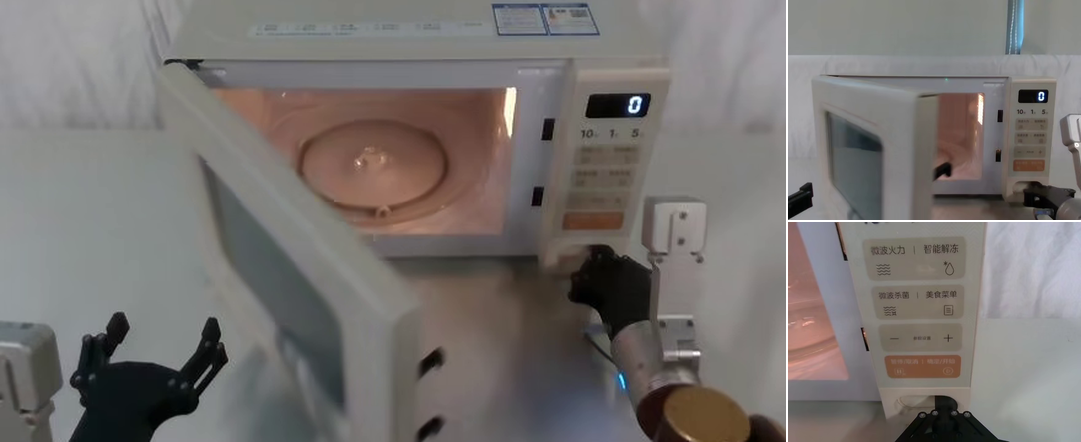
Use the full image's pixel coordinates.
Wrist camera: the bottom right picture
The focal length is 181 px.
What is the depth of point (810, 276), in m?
0.41
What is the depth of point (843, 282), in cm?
11.3
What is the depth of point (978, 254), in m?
0.10
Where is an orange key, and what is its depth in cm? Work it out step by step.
Position in the image: (922, 366)
Edge pixels: (885, 366), (960, 366)
Size in the image = 960 - 885 = 75 px
True size ≈ 5.9 cm
Depth = focal length * true size / size in the image = 181 * 5.9 / 75 = 14.2 cm
